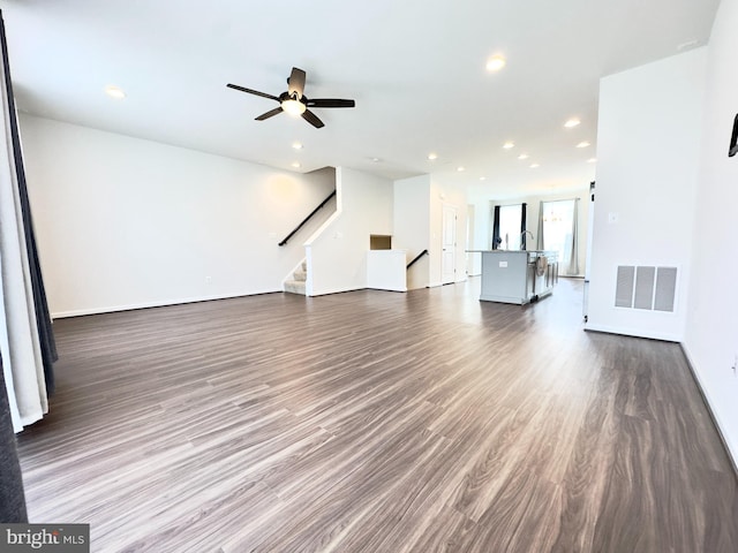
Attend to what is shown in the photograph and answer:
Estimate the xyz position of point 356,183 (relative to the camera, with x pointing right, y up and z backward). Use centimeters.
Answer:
(-29, 219, -720)

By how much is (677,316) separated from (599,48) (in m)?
2.71

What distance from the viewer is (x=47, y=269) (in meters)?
4.32

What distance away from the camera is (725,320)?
1.79m

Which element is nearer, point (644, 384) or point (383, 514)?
point (383, 514)

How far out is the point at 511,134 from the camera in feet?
15.9

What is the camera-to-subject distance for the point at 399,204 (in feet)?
26.7

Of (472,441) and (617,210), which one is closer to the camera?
(472,441)

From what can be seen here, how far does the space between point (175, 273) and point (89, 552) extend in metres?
5.26

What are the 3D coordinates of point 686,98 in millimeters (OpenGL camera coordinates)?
(3044, 1707, -2922)

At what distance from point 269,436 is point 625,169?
4155 millimetres

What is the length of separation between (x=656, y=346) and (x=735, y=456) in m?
2.01

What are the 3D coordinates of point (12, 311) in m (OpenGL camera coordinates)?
(-1.96, -0.19, -1.68)

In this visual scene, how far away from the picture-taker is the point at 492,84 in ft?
11.1

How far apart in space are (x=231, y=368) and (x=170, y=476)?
127 cm

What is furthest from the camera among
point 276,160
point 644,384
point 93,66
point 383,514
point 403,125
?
point 276,160

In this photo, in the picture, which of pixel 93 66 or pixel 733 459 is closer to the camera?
pixel 733 459

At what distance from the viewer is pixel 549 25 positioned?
2.49 metres

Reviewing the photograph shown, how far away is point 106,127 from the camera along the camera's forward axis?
15.0 feet

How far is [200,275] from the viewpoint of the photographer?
5.83m

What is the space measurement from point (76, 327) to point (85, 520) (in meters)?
3.87

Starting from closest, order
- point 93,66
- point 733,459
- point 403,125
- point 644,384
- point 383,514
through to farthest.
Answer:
point 383,514 → point 733,459 → point 644,384 → point 93,66 → point 403,125

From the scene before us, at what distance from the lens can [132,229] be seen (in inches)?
197
